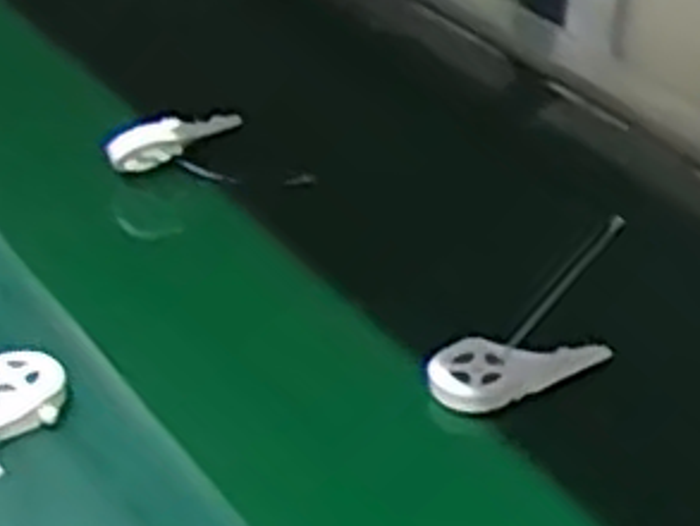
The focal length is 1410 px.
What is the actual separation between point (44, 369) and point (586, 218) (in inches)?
38.19

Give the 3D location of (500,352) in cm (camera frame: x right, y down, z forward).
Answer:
(7.6, 4.5, 71.2)

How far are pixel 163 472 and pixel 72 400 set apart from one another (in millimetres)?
74

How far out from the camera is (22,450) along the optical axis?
0.668 m

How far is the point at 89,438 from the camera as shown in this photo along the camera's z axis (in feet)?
2.222

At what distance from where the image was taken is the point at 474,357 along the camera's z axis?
0.706 m

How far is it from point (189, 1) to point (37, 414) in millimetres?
567

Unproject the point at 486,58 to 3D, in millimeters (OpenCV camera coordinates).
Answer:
(156, -234, 1636)

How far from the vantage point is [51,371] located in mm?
703

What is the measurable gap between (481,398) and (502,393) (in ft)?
0.037

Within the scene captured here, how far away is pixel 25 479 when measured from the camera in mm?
658

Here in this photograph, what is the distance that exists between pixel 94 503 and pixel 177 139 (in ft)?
0.967

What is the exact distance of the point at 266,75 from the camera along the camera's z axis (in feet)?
4.184

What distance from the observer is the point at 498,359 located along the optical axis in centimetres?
70.6

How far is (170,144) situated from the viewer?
2.778 ft

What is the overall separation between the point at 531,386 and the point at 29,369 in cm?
25.3

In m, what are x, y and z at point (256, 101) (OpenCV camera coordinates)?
(-0.087, -0.150, 1.329)

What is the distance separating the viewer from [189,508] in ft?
2.080
